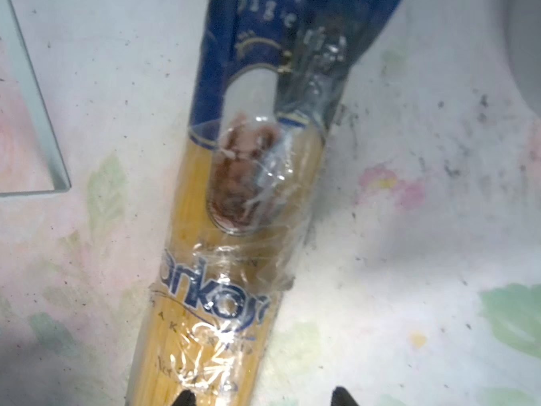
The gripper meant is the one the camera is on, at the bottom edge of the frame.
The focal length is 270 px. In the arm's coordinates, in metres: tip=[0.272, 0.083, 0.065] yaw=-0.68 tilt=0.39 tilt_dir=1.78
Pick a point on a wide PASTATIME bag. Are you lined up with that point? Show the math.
Wide PASTATIME bag: at (283, 48)
Spot straight below the gripper: (287, 320)
Error right in the image ~ 0.002 m
Error up in the image ~ 0.109 m
Image right, in the arm's axes = (cos(yaw), sin(yaw)) = (cos(-0.68), sin(-0.68)) = (0.778, -0.629)
Image up, in the arm's axes = (-sin(yaw), cos(yaw)) = (0.629, 0.778)
Move = error right * image right + error up * image up = 0.002 * (0.778, -0.629) + 0.109 * (0.629, 0.778) = (0.070, 0.084) m
New position = tip + move = (0.272, 0.083) + (0.070, 0.084) = (0.342, 0.167) m
Length of the move = sqrt(0.070**2 + 0.084**2) = 0.109 m
Lined up (within 0.02 m)? 0.109 >= 0.02, so no
